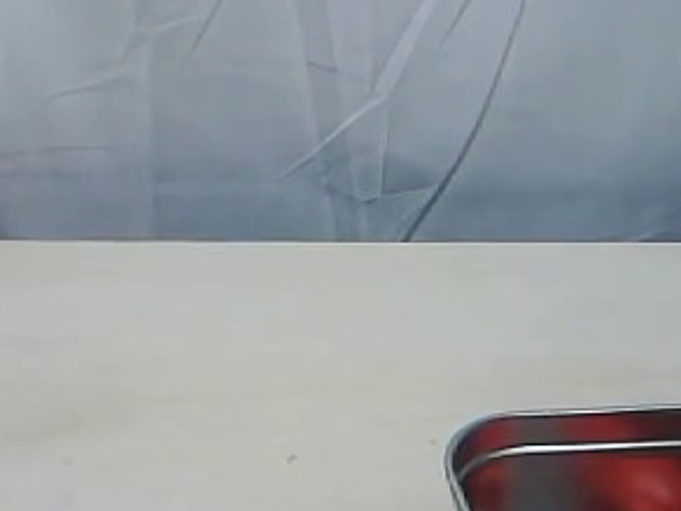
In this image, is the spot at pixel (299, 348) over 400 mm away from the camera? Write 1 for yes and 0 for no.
1

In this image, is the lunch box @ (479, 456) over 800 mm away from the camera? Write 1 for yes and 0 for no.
0

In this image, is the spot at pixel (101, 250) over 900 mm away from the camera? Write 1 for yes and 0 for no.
0

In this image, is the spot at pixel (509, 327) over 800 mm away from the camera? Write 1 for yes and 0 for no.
0

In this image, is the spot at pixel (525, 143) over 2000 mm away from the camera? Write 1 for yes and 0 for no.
0

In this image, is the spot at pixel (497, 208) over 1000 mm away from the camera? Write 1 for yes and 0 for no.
0

